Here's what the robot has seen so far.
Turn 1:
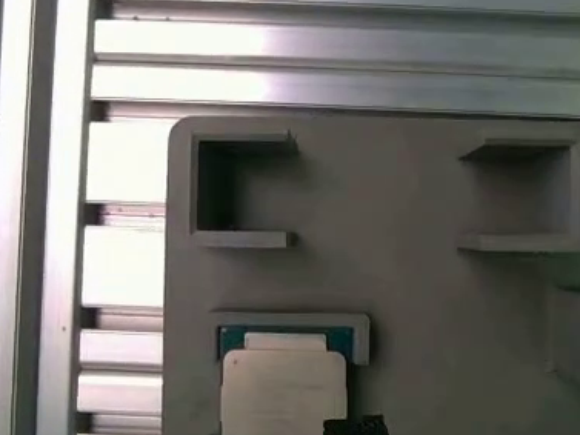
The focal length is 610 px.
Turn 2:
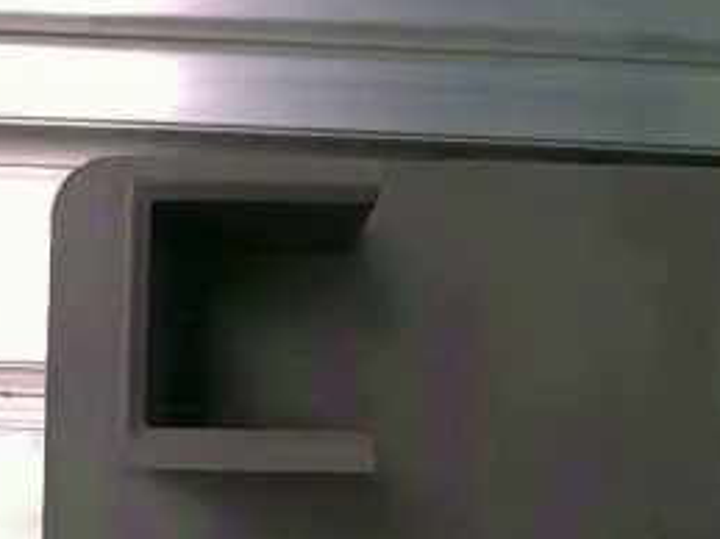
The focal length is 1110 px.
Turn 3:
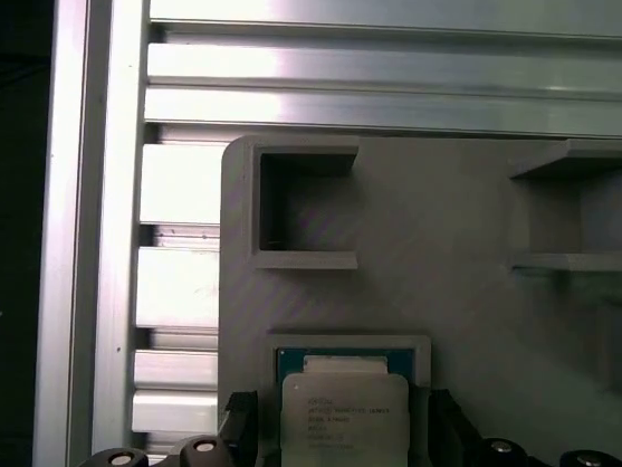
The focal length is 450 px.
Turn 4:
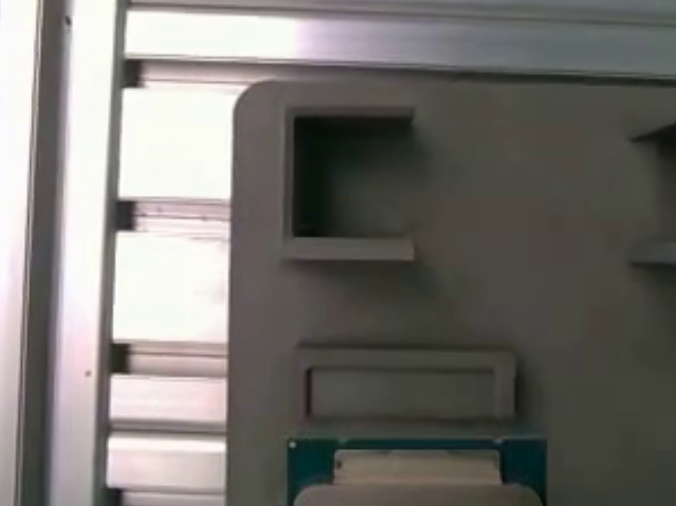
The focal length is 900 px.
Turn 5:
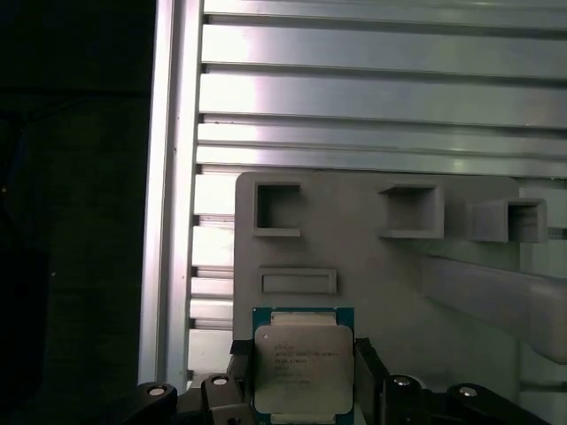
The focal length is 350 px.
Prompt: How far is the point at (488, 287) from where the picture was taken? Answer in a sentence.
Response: The photo places the point at (488, 287) at a depth of 0.179m.

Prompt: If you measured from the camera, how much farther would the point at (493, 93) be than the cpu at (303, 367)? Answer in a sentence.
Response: The range offset of the point at (493, 93) beyond the cpu at (303, 367) is 0.127m.

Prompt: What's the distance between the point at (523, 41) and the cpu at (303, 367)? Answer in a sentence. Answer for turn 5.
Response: Between the point at (523, 41) and the cpu at (303, 367), the distance is 0.302m.

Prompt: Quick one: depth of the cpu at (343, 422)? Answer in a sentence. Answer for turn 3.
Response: The camera sees the cpu at (343, 422) at a depth of 0.148m.

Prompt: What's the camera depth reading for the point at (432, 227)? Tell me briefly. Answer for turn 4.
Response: The point at (432, 227) lies at roughly 0.244m from the camera.

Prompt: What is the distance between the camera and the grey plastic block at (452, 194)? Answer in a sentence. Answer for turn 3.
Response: Relative to the camera, the grey plastic block at (452, 194) sits at a depth of 0.165m.

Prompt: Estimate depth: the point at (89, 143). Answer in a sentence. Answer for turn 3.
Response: The distance between the lens and the point at (89, 143) is 0.173m.

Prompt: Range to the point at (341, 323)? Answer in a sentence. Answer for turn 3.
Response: In camera coordinates, the point at (341, 323) has a depth of 0.164m.

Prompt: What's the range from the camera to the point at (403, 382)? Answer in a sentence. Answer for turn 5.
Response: The distance from the camera to the point at (403, 382) comes out to 0.110m.

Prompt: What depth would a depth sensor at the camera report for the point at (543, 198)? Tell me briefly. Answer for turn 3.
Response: The camera is separated from the point at (543, 198) by 0.165m.

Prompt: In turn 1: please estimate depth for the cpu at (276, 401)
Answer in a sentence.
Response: In camera coordinates, the cpu at (276, 401) has a depth of 0.213m.

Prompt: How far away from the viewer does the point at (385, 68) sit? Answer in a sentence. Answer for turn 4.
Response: The distance from the camera to the point at (385, 68) comes out to 0.249m.

